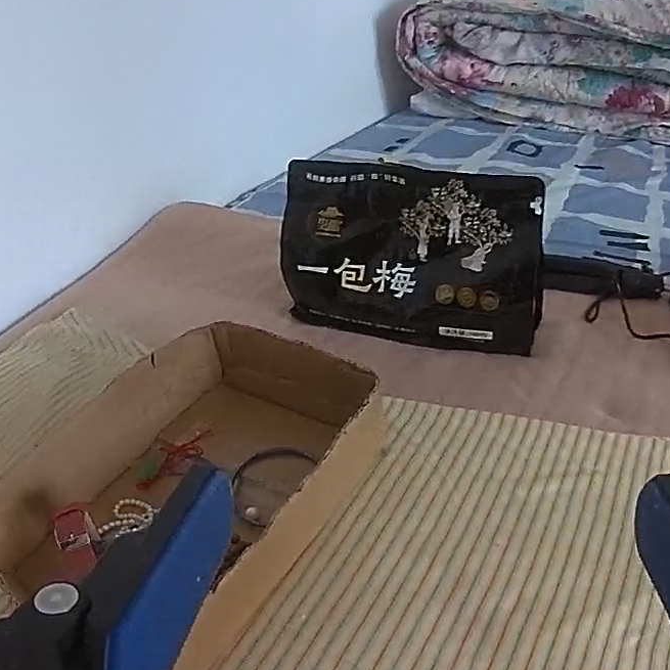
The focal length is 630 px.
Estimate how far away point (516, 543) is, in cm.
36.7
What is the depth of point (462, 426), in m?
0.461
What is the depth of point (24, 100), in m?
0.553
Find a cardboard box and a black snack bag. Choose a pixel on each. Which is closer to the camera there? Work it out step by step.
Cardboard box: pixel (260, 389), depth: about 48.1 cm
Black snack bag: pixel (413, 255), depth: about 54.4 cm
Comparison: 48.1 < 54.4
Closer to the camera: cardboard box
